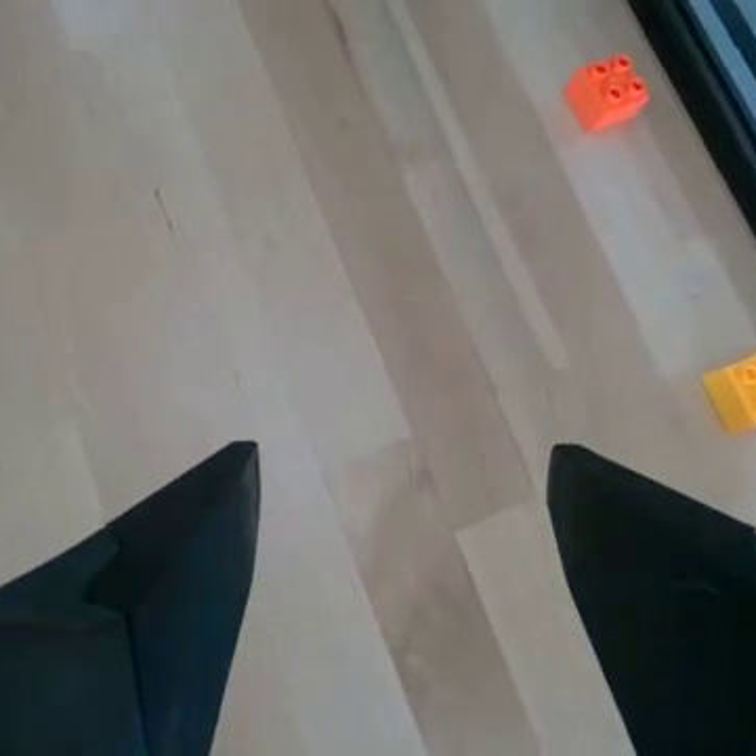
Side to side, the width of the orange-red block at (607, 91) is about 1.6 inches.
